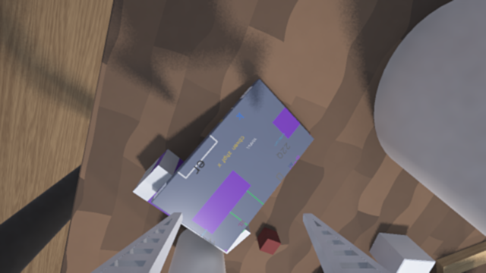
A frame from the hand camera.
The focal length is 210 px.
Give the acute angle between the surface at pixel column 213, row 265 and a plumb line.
roughly 4 deg
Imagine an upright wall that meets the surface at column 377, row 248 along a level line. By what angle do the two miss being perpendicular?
roughly 90 deg
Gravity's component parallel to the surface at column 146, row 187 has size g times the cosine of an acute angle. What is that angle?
roughly 90 deg
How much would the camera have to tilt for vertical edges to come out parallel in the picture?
roughly 70 deg
